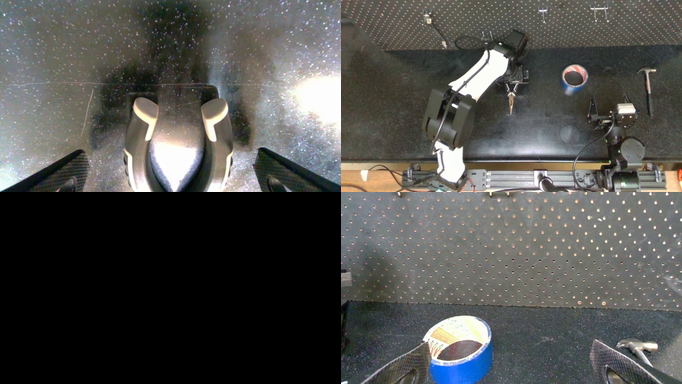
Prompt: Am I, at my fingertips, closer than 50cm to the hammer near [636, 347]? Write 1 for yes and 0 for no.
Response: 1

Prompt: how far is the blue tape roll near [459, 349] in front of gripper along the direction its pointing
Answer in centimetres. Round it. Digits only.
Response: 10

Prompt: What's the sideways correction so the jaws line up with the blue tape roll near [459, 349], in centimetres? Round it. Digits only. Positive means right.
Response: -9

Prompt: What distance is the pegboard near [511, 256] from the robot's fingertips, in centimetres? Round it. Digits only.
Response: 26

